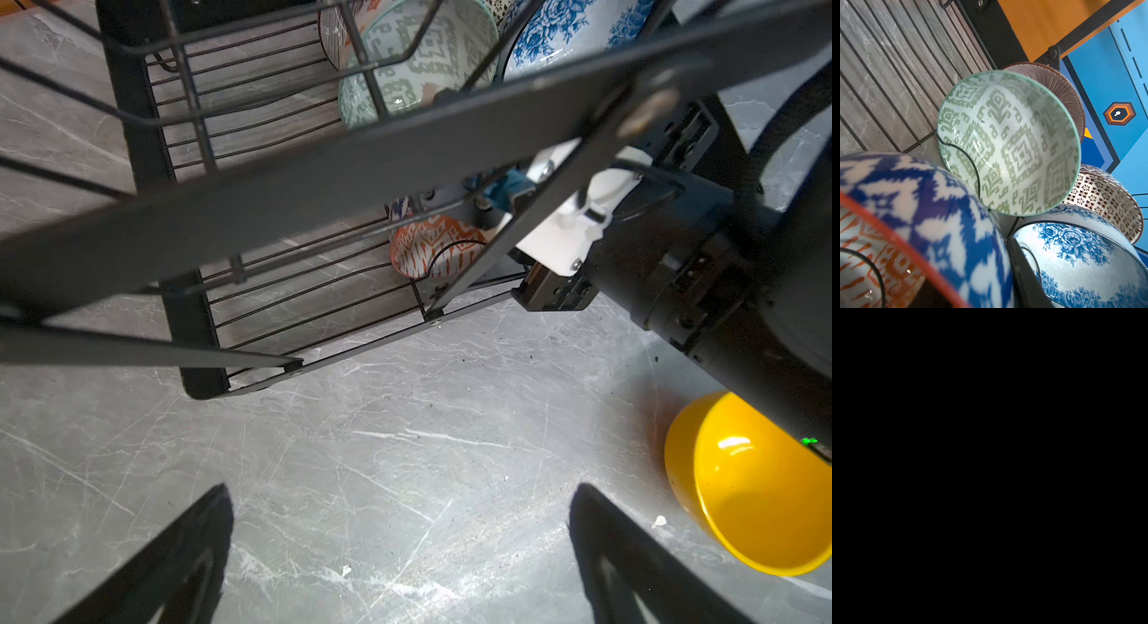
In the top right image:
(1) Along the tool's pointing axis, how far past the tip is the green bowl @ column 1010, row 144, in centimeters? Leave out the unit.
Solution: 10.9
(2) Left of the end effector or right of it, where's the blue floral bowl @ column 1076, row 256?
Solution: right
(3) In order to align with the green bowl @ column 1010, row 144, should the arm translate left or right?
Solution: right
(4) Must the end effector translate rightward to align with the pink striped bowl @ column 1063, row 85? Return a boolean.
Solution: true
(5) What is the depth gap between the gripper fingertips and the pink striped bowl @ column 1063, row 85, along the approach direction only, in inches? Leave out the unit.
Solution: 3.8
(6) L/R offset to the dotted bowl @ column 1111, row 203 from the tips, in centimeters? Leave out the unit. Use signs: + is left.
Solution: -14.4
